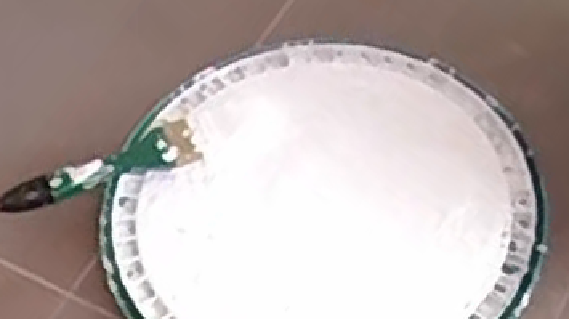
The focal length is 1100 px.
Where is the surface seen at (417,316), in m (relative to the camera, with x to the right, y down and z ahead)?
(0.089, 0.105, 0.734)

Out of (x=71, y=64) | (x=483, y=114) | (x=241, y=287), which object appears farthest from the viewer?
(x=71, y=64)

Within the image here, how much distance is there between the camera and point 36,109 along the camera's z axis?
35.55 inches

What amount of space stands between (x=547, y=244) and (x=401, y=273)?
4.07 inches

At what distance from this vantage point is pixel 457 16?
0.965 metres

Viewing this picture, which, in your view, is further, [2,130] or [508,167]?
[2,130]

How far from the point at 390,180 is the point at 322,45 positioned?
152mm

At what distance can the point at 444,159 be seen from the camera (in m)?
0.808

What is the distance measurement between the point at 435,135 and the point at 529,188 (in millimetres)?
80

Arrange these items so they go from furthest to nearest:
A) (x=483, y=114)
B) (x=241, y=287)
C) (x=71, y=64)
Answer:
(x=71, y=64), (x=483, y=114), (x=241, y=287)

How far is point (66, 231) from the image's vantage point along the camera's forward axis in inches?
31.97

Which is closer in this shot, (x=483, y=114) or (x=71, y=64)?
(x=483, y=114)

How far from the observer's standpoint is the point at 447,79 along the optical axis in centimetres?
85.3

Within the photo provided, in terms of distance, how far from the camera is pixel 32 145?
0.887 metres

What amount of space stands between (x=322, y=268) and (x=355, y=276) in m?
0.023

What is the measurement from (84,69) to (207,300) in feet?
0.890

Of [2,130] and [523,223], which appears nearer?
[523,223]

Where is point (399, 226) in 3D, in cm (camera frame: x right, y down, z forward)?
(8.1, 4.7, 77.3)

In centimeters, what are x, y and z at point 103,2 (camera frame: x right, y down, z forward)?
(-15.7, -13.6, 95.5)

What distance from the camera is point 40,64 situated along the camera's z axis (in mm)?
919

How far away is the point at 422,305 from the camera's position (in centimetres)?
73.8

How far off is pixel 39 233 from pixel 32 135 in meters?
0.106

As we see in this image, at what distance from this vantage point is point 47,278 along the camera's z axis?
31.04 inches
